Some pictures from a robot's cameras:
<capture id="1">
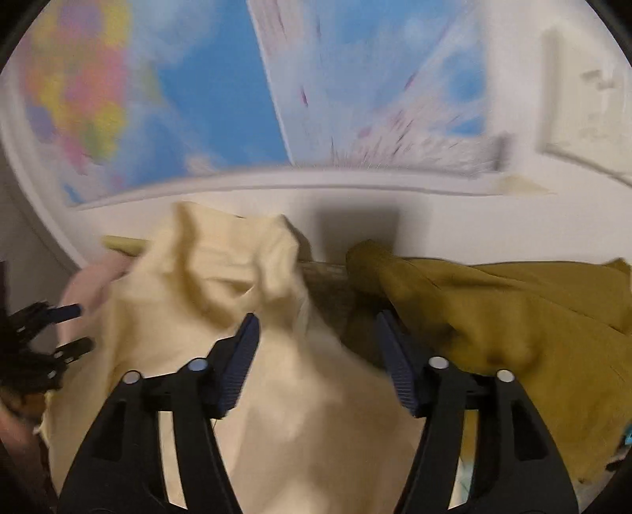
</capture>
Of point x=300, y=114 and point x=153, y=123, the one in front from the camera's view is point x=300, y=114.
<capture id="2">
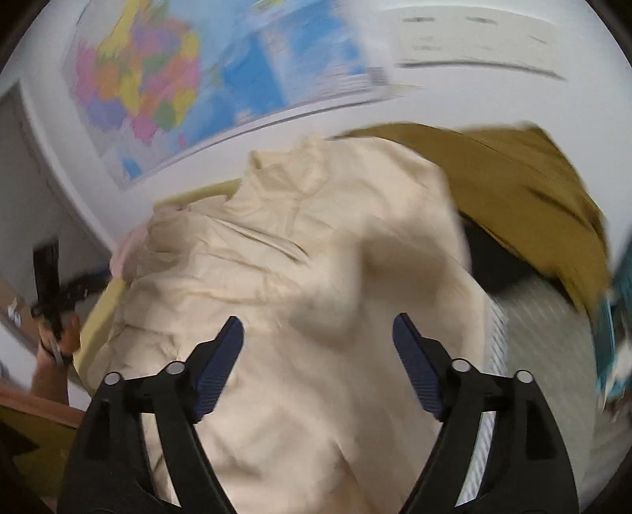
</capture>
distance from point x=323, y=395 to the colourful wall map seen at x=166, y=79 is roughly 0.595 m
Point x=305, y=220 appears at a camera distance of 0.279 m.
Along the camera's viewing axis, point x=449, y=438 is 0.041 m out.
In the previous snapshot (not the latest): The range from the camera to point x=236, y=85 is 0.121 m.
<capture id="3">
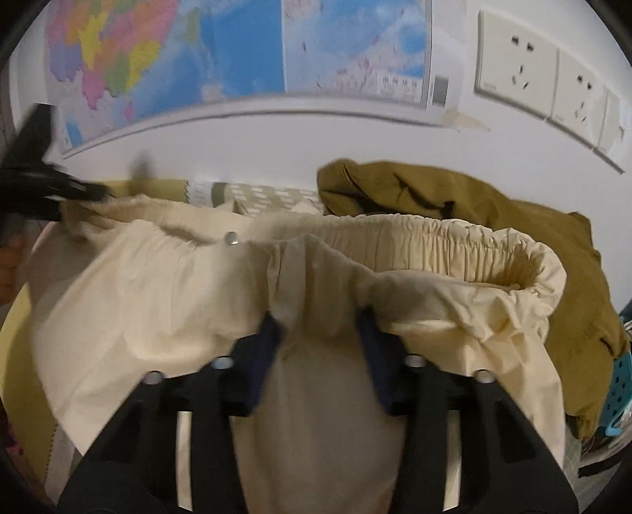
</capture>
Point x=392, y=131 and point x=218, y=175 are 0.215 m apart.
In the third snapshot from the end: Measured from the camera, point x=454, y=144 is 0.115 m away.
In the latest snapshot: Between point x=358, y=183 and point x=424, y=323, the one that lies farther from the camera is point x=358, y=183.
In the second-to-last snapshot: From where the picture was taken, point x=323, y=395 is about 0.163 m away.
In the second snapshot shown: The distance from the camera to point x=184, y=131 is 0.447 m.
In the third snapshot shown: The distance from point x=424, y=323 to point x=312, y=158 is 0.190 m.
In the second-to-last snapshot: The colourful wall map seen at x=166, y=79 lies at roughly 0.333 m from the camera.
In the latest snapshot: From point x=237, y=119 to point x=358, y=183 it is 0.149 m.
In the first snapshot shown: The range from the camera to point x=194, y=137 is 0.162 m.
